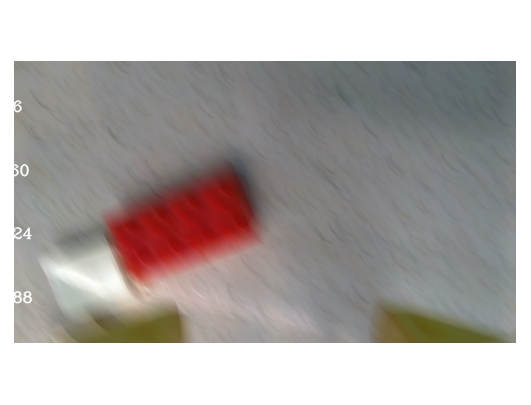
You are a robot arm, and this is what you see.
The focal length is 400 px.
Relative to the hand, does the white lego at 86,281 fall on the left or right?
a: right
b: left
b
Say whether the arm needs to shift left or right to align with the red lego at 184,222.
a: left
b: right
a
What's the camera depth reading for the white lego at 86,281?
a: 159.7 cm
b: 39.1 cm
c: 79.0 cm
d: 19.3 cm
d
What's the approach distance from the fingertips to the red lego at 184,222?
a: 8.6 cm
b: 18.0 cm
a
